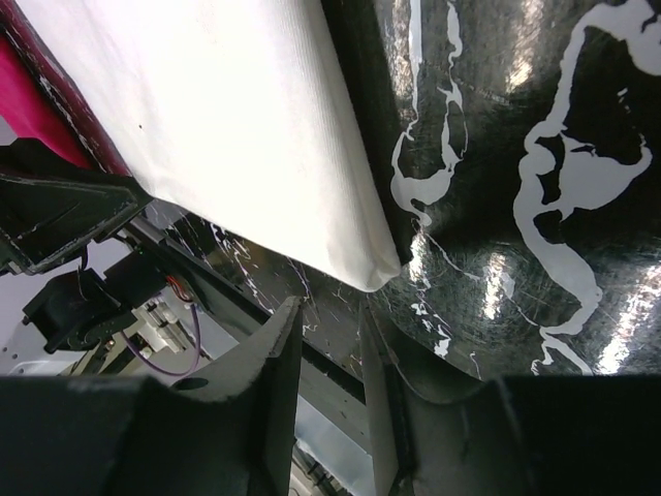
<question>Pushing the magenta-pink cloth near (x=26, y=109) rightward: does that bring it nearer the image centre?</question>
<answer>yes</answer>
<question>Would cropping away the left half of the photo leave the part of the magenta-pink cloth near (x=26, y=109) in it?</question>
<answer>no</answer>
<question>Which way should the white fabric near (x=219, y=97) slide to reach the farther side edge of the photo, right or left?</question>
<answer>right</answer>
